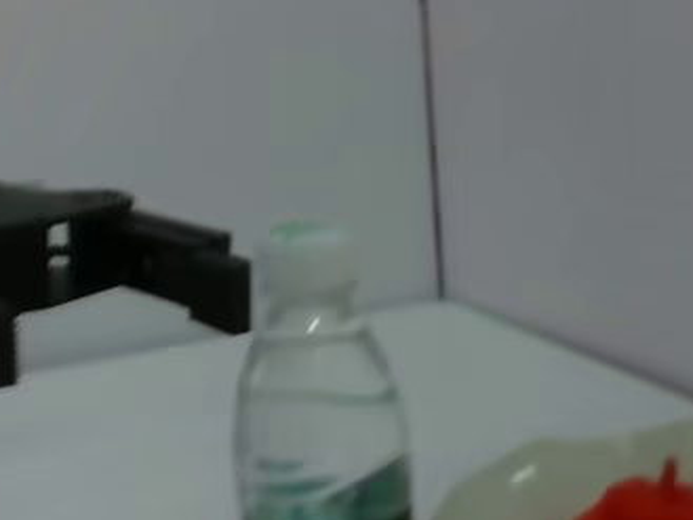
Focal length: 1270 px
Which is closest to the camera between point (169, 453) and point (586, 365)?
Point (169, 453).
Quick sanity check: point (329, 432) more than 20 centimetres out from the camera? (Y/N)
Y.
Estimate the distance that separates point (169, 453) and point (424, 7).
39.3 centimetres.
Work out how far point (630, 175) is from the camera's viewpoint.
76.9 centimetres.
